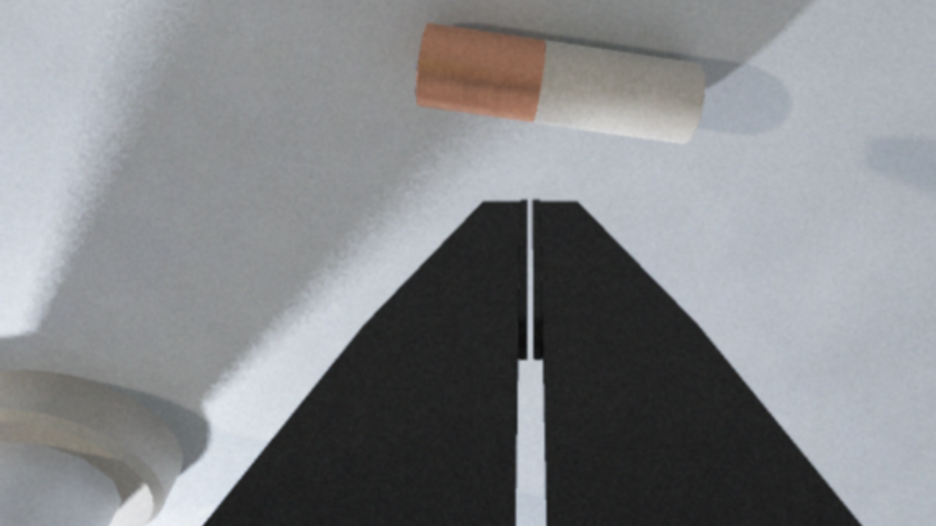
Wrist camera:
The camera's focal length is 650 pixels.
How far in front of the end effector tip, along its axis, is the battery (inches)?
2 in
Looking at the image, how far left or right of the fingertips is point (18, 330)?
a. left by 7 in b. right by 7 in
a
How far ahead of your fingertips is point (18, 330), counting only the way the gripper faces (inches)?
3 in
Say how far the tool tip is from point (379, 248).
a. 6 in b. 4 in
b
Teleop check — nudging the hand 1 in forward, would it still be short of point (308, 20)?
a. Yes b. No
a
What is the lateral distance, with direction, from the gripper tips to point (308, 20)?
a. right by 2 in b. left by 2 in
b
